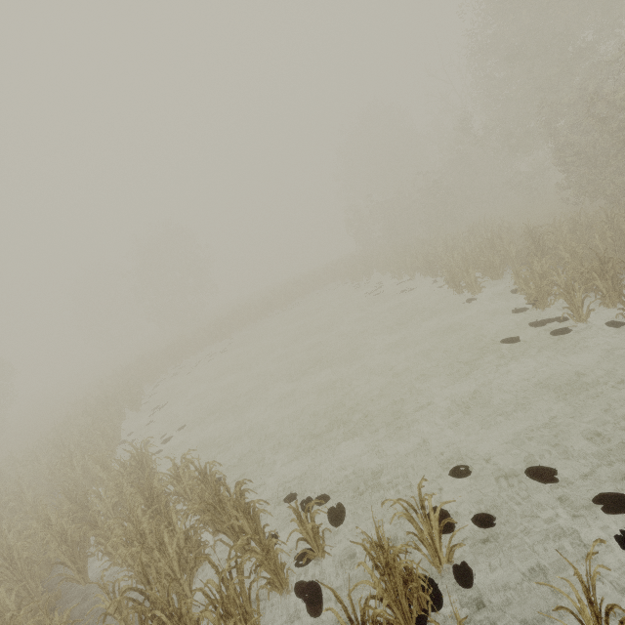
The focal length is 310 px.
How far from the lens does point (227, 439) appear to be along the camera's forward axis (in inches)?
480

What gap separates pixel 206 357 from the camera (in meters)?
25.5

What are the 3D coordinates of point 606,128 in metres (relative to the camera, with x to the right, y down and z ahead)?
(11.25, -7.03, 11.94)

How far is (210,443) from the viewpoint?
12.4 metres

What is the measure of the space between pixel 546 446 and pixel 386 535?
12.3 ft

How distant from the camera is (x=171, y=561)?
6238 millimetres

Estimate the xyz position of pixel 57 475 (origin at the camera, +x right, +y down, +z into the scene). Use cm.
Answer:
(-962, 613, 1177)

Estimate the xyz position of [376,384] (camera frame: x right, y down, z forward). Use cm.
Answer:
(237, 266, 1156)

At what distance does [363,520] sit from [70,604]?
24.1ft

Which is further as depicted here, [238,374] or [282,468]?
[238,374]

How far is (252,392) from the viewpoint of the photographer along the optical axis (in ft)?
50.9

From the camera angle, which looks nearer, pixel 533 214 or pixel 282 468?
pixel 282 468

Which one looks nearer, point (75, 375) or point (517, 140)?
point (517, 140)

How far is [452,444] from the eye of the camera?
7527mm

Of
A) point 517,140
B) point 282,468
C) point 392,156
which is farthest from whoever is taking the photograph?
point 392,156

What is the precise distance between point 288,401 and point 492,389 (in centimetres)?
761

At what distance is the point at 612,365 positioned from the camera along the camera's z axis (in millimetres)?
7633

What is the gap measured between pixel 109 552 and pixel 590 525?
9.95 metres

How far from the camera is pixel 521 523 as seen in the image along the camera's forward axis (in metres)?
5.30

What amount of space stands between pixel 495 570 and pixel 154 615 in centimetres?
531

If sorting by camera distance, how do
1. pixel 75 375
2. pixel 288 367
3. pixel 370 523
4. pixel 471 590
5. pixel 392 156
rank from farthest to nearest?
pixel 75 375 > pixel 392 156 > pixel 288 367 > pixel 370 523 > pixel 471 590

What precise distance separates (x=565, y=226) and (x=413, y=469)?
45.2ft
